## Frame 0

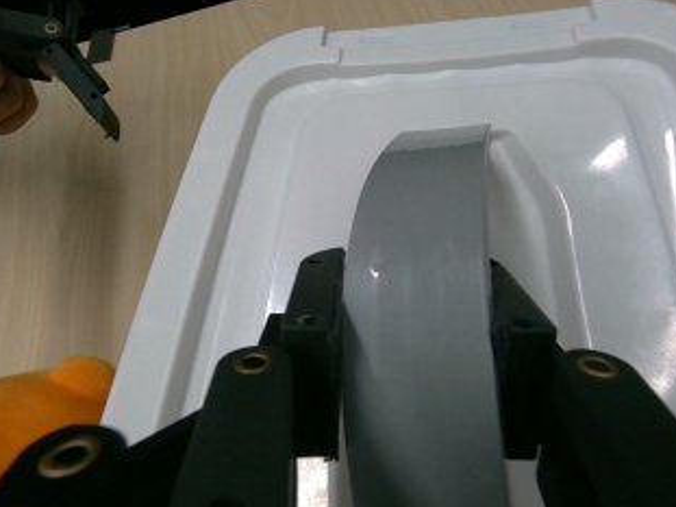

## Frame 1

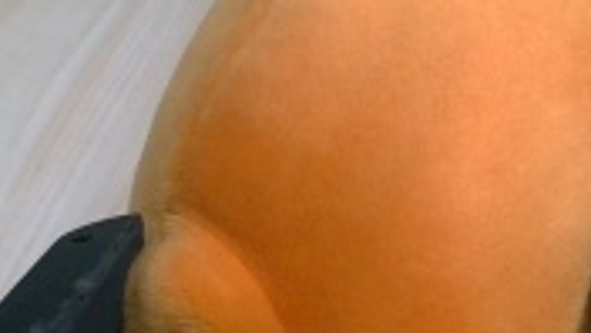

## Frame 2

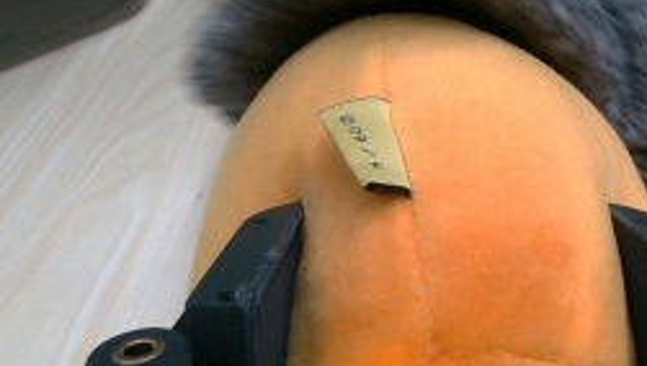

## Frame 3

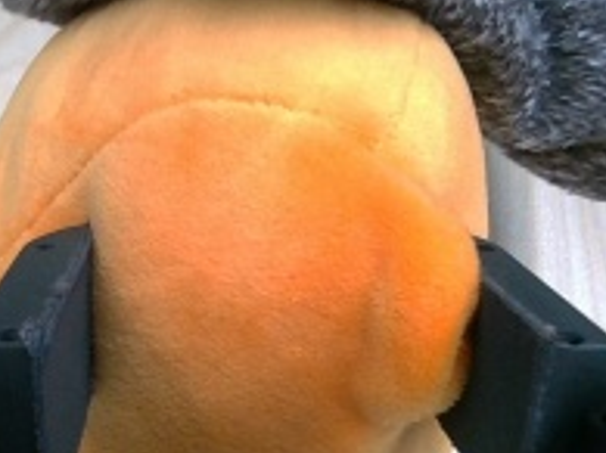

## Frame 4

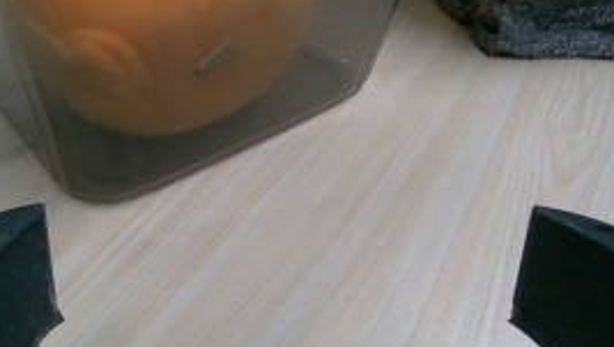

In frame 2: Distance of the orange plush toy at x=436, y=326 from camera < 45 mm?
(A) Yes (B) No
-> B
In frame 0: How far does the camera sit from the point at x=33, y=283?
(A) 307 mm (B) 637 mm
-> A
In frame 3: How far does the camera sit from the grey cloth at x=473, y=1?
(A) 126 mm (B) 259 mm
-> A
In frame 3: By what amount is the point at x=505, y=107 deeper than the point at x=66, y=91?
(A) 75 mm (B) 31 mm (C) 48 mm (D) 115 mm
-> C
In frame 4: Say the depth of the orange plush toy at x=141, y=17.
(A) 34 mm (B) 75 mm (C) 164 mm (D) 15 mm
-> C
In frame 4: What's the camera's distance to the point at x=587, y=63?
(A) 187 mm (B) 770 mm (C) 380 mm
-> C
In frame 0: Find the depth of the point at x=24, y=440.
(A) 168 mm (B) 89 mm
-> A
